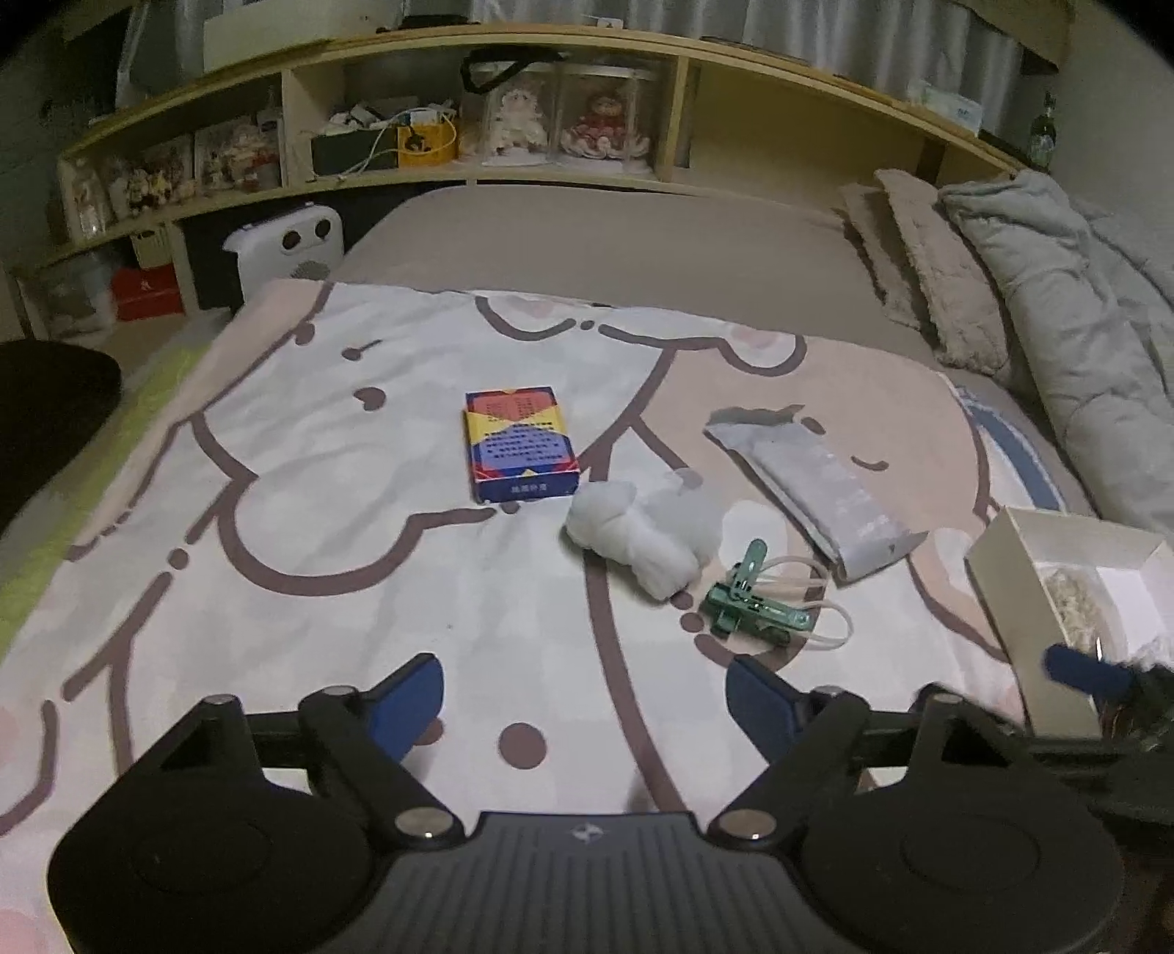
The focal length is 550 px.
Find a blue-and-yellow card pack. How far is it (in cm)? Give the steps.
Position in the image: (517, 445)
Edges: (468, 451), (569, 440)
Span in pixels = sqrt((569 - 468)^2 + (451 - 440)^2) = 102 px
True span ≈ 6.1 cm
Depth = focal length * true span / span in pixels = 550 * 6.1 / 102 = 32.9 cm
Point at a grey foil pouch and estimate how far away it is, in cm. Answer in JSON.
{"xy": [814, 485], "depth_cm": 32.3}
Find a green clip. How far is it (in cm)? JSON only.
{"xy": [741, 595], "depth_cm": 25.5}
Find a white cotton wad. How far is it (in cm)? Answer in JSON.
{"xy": [635, 533], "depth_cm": 26.2}
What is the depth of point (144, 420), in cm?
52.1
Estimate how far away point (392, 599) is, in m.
0.251
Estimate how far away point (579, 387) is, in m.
0.386
